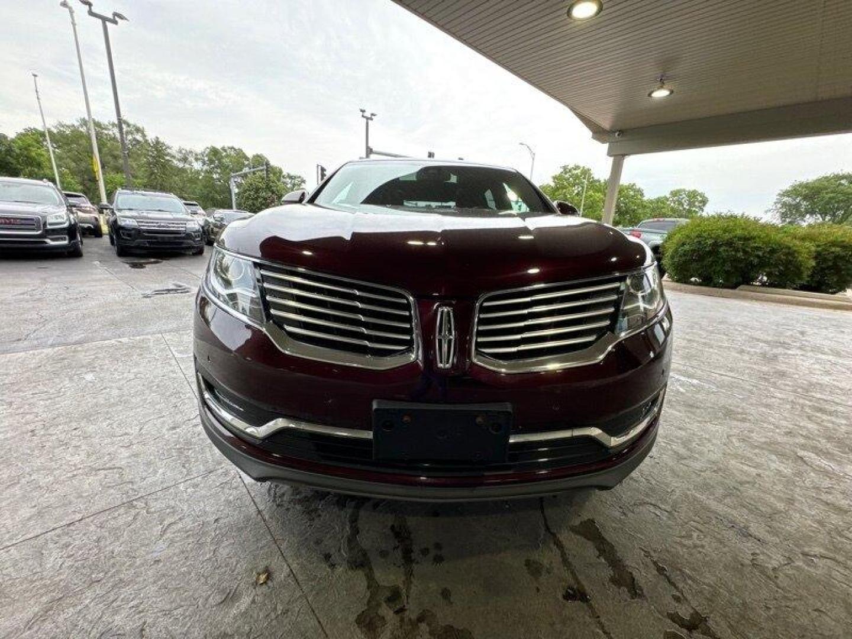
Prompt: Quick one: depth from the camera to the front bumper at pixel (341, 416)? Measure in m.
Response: 1.55

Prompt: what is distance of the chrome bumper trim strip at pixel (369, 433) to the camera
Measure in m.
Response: 1.55

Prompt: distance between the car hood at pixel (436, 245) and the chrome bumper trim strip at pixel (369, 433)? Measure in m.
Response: 0.74

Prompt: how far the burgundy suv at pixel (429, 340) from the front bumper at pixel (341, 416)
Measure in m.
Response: 0.41

